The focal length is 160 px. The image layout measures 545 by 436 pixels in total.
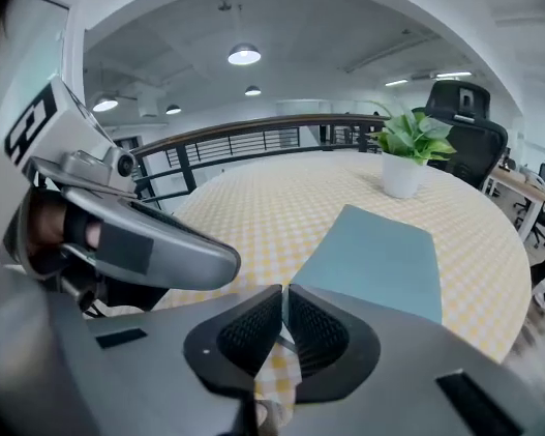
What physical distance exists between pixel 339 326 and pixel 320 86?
6.053 m

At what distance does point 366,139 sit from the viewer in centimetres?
98.5

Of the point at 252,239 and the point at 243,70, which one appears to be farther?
the point at 243,70

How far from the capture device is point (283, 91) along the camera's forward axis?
411.2 cm

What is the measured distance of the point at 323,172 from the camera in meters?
0.498

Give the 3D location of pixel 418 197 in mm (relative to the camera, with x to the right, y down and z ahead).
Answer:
(349, -45, 283)

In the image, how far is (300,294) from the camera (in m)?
0.093

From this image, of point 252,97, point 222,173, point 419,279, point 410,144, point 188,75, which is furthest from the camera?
point 252,97

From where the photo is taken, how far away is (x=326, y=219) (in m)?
0.266

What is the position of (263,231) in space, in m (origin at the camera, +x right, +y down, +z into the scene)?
(-0.016, 0.023, 0.262)

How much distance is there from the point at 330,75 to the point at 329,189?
579.4cm

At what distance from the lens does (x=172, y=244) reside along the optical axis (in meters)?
0.068

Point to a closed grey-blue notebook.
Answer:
[380,255]

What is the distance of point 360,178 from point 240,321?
475mm

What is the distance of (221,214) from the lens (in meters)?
0.335

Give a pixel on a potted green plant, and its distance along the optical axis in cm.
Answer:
[412, 152], 22.0 cm

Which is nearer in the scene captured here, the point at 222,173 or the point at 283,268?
the point at 283,268

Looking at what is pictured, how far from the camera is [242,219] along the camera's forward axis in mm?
306

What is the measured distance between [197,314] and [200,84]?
5.631m
